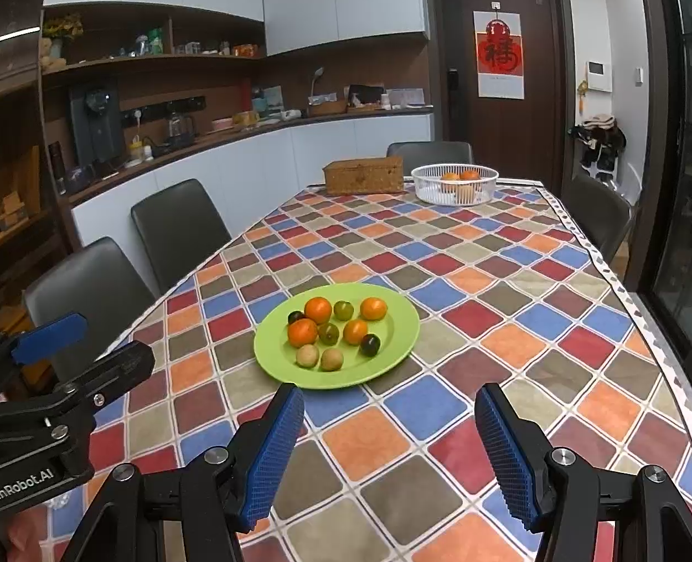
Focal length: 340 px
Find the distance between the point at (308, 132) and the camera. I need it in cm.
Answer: 204.5 centimeters
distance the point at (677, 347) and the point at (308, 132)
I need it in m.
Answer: 2.470 meters
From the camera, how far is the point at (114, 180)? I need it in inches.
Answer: 37.2 inches
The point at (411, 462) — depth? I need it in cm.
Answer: 27.6 centimeters
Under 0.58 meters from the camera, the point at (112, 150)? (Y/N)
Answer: N
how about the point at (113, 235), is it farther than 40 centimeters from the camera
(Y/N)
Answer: Y
